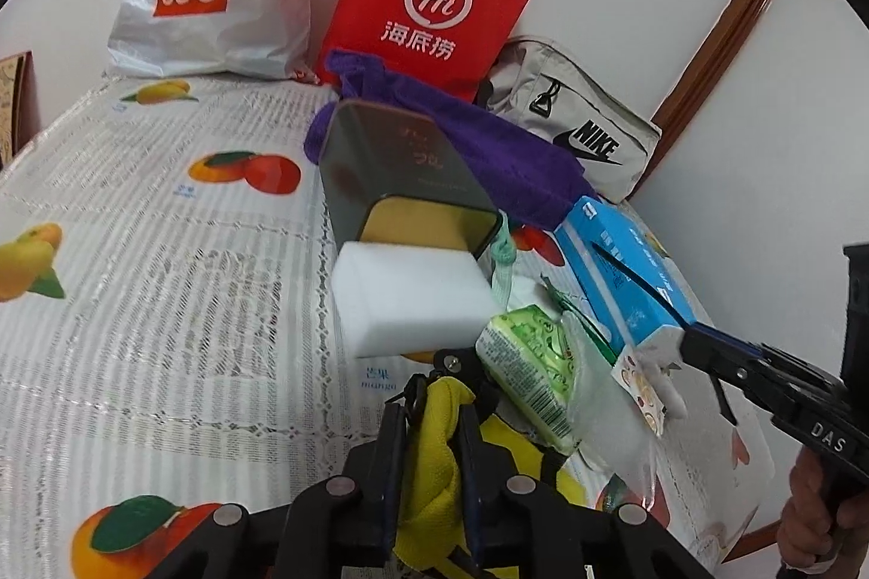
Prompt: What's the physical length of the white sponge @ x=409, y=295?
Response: About 8.3 cm

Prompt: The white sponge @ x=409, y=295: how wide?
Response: About 5.3 cm

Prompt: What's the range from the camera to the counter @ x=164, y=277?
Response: About 15.0 cm

